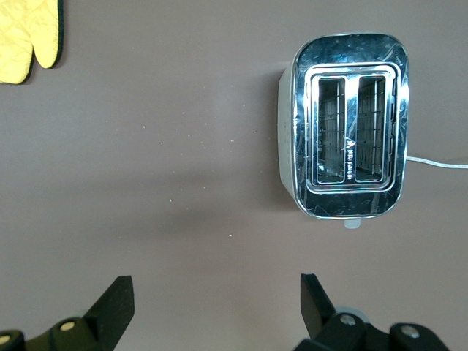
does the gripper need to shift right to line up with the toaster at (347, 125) Yes.
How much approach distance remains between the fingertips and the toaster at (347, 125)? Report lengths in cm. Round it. 22
